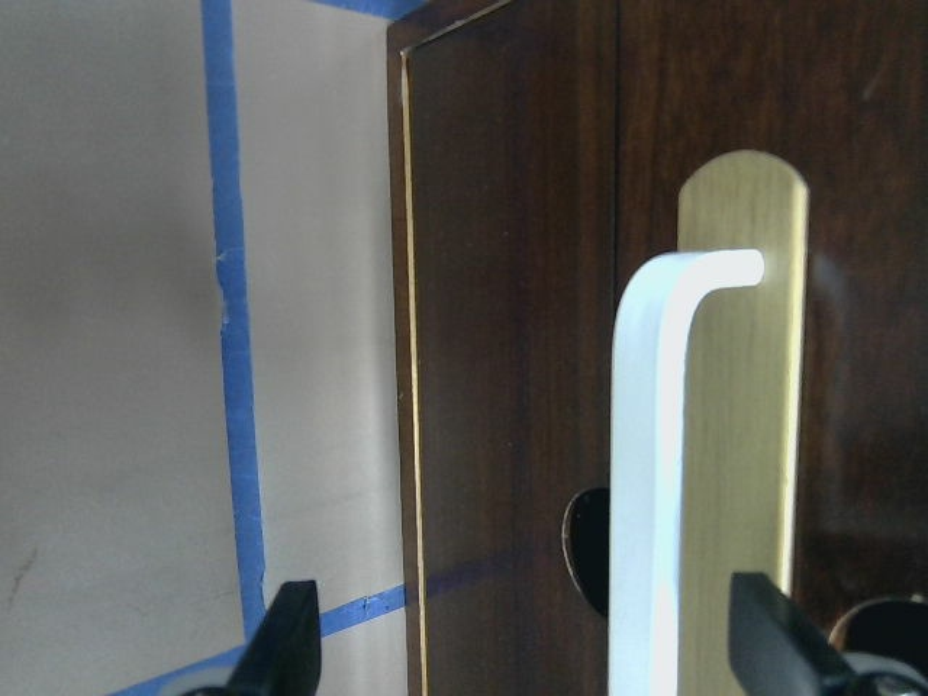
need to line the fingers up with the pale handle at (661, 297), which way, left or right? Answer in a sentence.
With the gripper as reference, the pale handle at (661, 297) sits to the right.
